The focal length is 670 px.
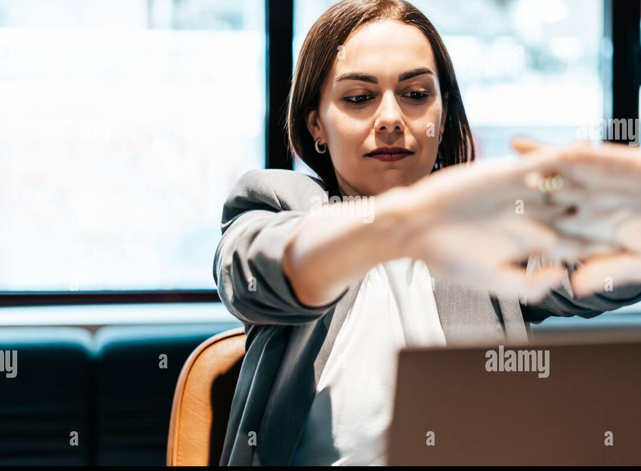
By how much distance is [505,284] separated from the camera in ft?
1.44

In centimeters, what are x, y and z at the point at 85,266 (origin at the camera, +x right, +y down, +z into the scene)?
(-74, 10, 213)

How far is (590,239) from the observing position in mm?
435

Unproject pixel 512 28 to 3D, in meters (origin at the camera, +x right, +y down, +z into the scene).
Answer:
(0.63, -0.68, 2.16)

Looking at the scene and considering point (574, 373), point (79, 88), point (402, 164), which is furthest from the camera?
point (79, 88)

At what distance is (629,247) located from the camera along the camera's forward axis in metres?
0.47

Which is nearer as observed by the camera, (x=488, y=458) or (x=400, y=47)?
(x=488, y=458)

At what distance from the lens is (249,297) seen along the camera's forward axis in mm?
674

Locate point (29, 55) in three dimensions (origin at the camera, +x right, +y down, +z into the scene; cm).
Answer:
(-88, -55, 205)

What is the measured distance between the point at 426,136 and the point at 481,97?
1.40 m

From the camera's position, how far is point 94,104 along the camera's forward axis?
206 centimetres

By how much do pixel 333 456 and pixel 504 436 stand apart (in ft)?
1.30

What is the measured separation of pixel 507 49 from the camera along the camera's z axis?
2161mm

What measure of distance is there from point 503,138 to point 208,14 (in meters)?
1.04

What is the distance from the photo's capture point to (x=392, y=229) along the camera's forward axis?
0.48 meters

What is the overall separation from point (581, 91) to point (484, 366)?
2.01m

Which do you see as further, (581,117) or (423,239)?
(581,117)

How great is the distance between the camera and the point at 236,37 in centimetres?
212

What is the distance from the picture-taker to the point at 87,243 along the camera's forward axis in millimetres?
2113

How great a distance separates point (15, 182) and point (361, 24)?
60.8 inches

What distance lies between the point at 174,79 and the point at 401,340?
59.2 inches

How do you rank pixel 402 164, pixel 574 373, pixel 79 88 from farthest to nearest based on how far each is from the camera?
pixel 79 88 → pixel 402 164 → pixel 574 373

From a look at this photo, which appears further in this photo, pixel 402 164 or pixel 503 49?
pixel 503 49
